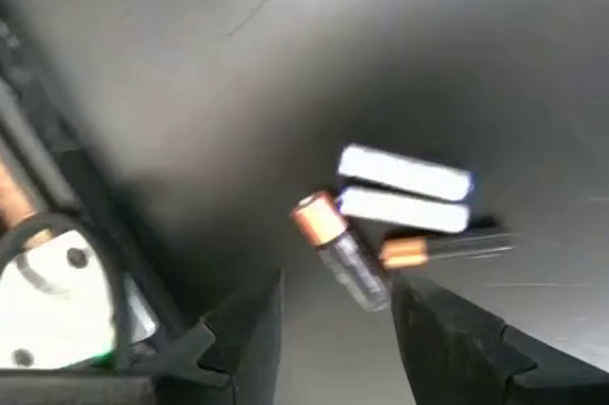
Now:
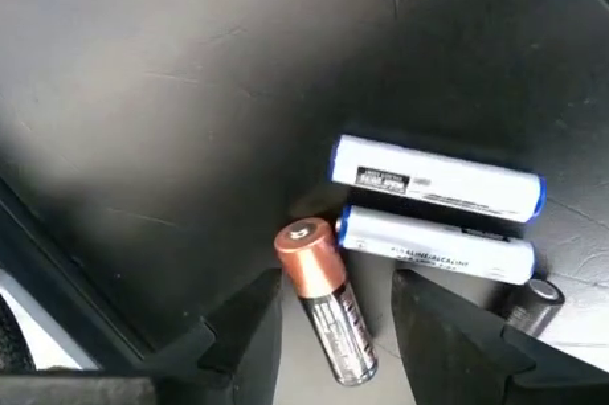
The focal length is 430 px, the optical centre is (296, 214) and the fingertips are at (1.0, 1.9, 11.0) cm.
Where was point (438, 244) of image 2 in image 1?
[405, 209]
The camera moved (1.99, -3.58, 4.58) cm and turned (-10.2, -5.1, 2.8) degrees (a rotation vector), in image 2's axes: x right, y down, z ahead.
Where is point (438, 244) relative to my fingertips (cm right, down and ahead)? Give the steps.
In image 1: (405, 209)
Lens distortion: small
Without the rotation = (405, 209) rotated by (10.2, 5.1, -2.8) degrees = (447, 124)
Disparity in y = 124 - 244 = -120 px
Pixels from centre = 124 - 214 = -90 px
Depth = (focal length × move down - pixels from centre × move ahead) / disparity = (430 × (-3.58) - (-90) × 4.58) / (-120) = (-1539.4 - (-412.2)) / (-120) = -1127.2 / (-120) = 9.4 cm
Right of the camera = (x - centre x) × depth / focal length = (438 - 296) × 9.4 / 430 = 3.1 cm
Down from the camera = (y - centre y) × depth / focal length = (244 - 214) × 9.4 / 430 = 0.7 cm
Offset = (right, down, depth) - fingertips = (3.1, 0.7, 9.4) - (1.0, 1.9, 11.0) = (2.1, -1.2, -1.6) cm
Would the fingertips close on that exact spot? maybe
